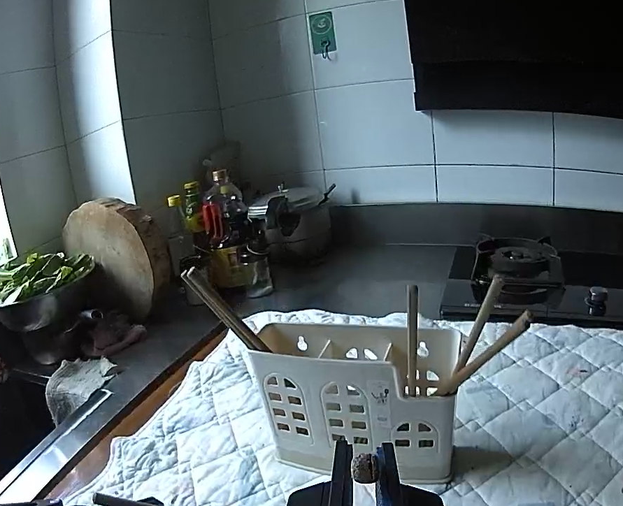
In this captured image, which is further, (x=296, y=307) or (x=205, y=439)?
(x=296, y=307)

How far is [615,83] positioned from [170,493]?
121.9cm

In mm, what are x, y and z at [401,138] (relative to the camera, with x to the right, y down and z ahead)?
(242, -330, 1167)

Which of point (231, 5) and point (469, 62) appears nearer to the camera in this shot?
point (469, 62)

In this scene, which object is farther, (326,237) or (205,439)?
(326,237)

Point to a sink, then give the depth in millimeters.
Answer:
[10,417], 746 millimeters

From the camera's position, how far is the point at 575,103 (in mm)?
890

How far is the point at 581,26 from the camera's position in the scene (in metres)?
0.803

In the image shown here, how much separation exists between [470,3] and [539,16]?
17.1cm

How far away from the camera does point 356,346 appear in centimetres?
41.2

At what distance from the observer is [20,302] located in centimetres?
71.4

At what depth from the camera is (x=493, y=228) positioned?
1110 mm

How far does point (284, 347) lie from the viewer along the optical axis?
439 millimetres

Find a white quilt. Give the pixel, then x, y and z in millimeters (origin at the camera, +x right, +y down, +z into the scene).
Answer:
(570, 466), at (262, 206, 338)

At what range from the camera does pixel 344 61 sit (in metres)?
1.158

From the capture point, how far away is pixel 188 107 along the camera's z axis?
3.944 feet

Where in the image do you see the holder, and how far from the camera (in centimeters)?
[353,403], 35.9 centimeters

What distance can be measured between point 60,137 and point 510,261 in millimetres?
1214

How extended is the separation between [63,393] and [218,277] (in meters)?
0.459

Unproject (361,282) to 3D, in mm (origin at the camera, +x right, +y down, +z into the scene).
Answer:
(115, 66, 982)

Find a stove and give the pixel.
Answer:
[591, 284]
